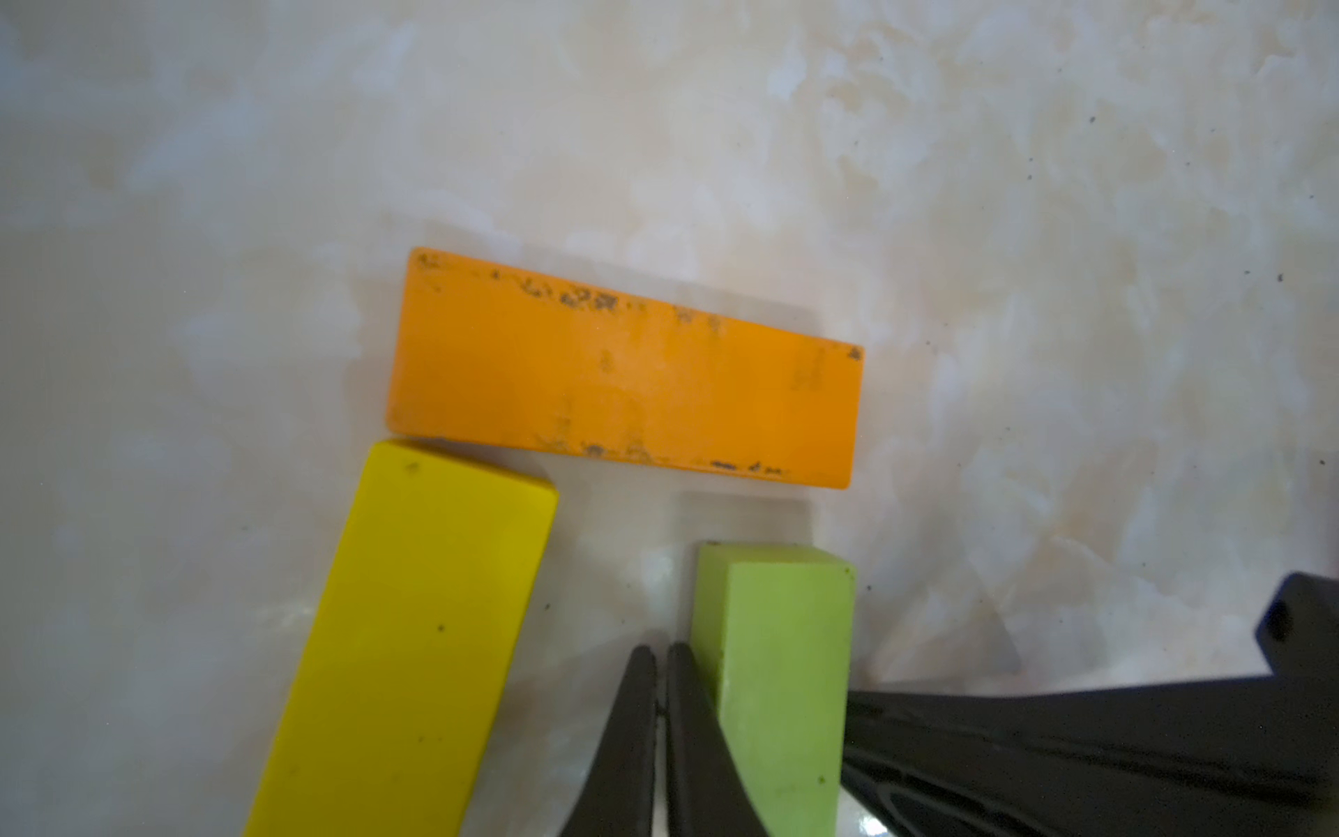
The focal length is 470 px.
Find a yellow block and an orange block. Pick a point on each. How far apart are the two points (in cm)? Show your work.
Yellow block: pixel (413, 637), depth ≈ 7.3 cm
Orange block: pixel (624, 369), depth ≈ 8.3 cm
Gap across the image ≈ 5.1 cm
Depth gap = 8.3 - 7.3 = 1.0 cm
Total distance = √(gap across the image² + depth gap²) = √(5.1² + 1.0²) = 5.2 cm
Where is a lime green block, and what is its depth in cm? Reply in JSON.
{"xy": [775, 674], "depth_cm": 8.5}
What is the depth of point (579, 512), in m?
0.09
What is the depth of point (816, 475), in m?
0.09
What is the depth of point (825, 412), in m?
0.09
